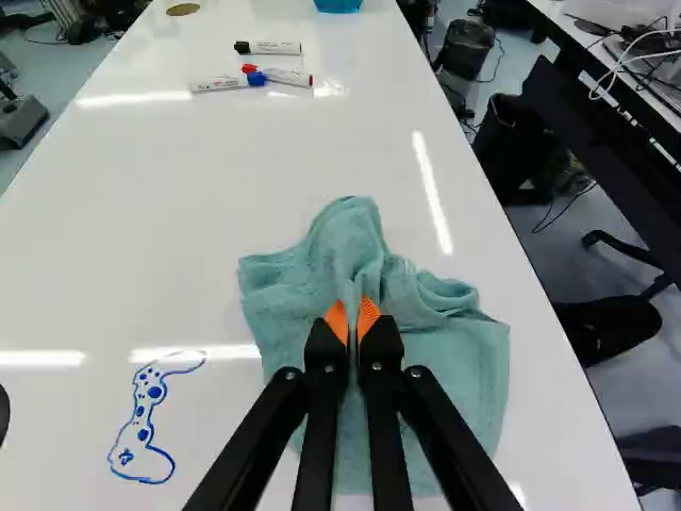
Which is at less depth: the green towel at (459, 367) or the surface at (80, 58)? the green towel at (459, 367)
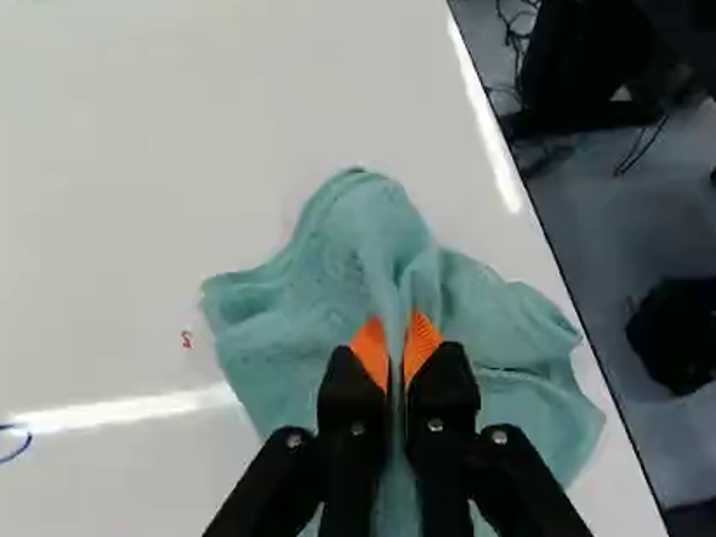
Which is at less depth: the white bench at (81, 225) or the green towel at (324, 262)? the green towel
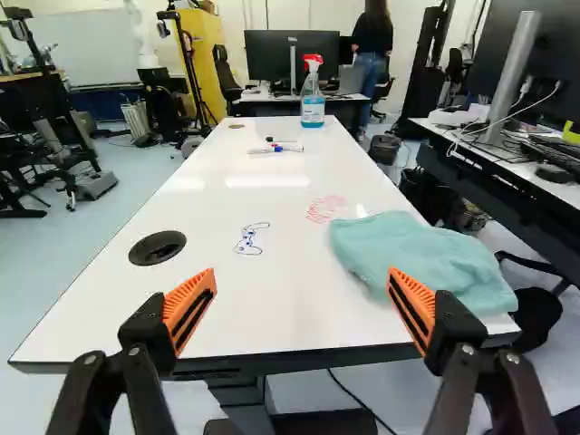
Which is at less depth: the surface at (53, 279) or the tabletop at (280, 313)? the tabletop at (280, 313)
